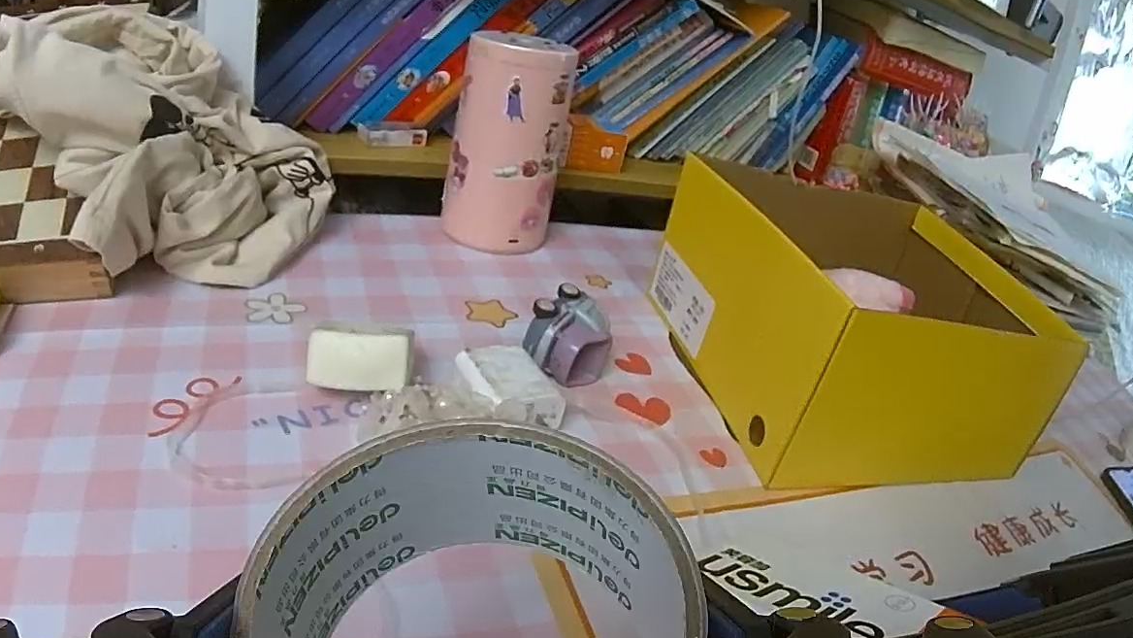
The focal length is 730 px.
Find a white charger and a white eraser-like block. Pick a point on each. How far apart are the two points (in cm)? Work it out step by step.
White charger: pixel (507, 385), depth ≈ 37.6 cm
White eraser-like block: pixel (362, 358), depth ≈ 36.8 cm
Difference in the image plane ≈ 7.6 cm
Depth difference = 37.6 - 36.8 = 0.8 cm
Distance = √(difference in the image plane² + depth difference²) = √(7.6² + 0.8²) = 7.6 cm
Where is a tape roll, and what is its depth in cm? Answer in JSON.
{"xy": [473, 509], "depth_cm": 15.4}
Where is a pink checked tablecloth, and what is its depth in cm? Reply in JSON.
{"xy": [17, 451], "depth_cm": 31.6}
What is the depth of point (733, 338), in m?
0.421
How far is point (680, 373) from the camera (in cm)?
46.4
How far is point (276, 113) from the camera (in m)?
0.602
